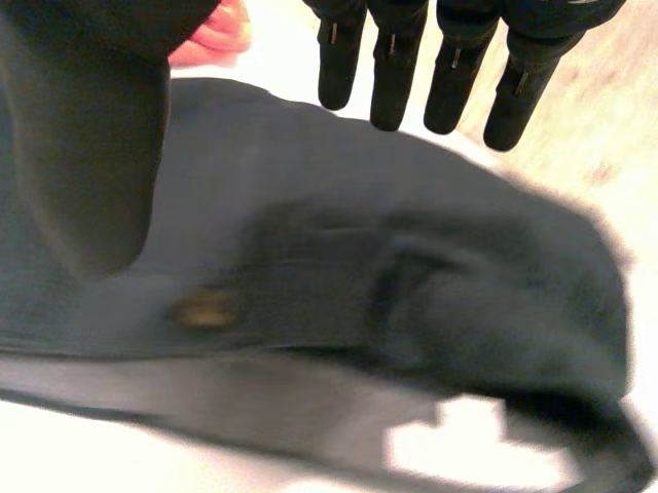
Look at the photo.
> Checking: how far is pixel 487,93 from my camera right now?
64.1 centimetres.
> what is distance of pixel 481,150 to the camera
66.6 centimetres.
> Which is nearer to the camera, would you say: pixel 199,70 or pixel 514,173?
Pixel 199,70.
> How far are pixel 514,173 and pixel 481,150 from each other?
6.5 centimetres.
> Could you tell me how far apart pixel 487,93 and pixel 199,70 really are?
45.8 centimetres.
